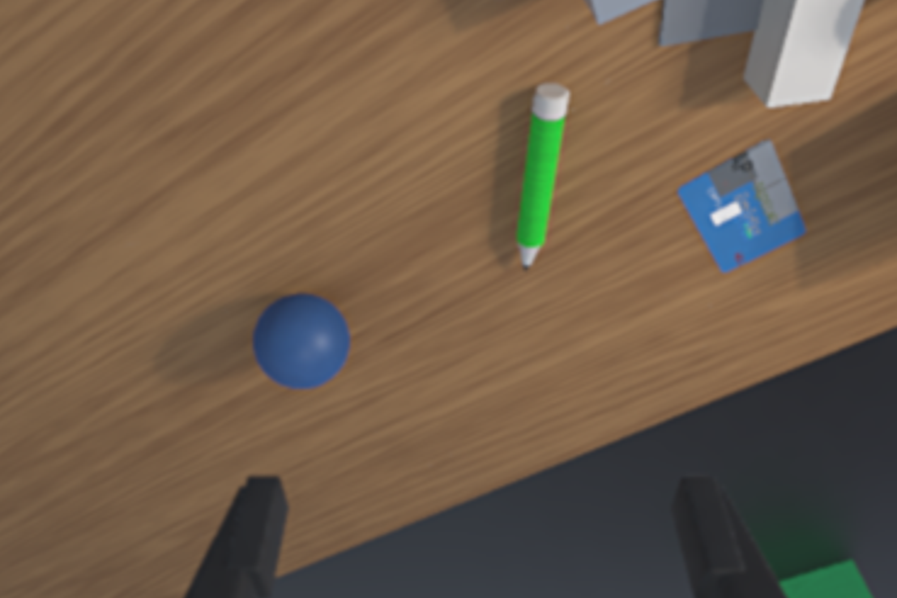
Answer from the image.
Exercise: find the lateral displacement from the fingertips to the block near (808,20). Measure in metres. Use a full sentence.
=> The lateral offset of the block near (808,20) from the gripper fingertips is 0.149 metres to the right.
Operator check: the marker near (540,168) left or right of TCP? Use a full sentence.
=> To center on the marker near (540,168), the arm must translate right.
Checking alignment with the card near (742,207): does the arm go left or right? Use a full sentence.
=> The lateral correction needed for the card near (742,207) is to the right.
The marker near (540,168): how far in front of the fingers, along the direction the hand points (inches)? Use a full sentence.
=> For the fingertips to be even with the marker near (540,168), the arm must advance 9.6 inches.
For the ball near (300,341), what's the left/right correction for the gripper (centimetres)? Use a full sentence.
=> Centering the tool tip on the ball near (300,341) calls for a sideways translation of 8.7 centimetres to the left.
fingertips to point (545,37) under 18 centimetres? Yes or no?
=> no
